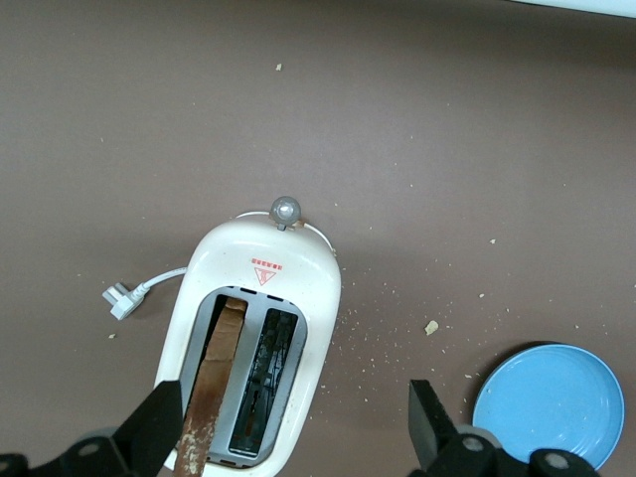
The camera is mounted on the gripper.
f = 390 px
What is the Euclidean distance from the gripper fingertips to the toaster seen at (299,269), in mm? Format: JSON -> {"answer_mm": 141}
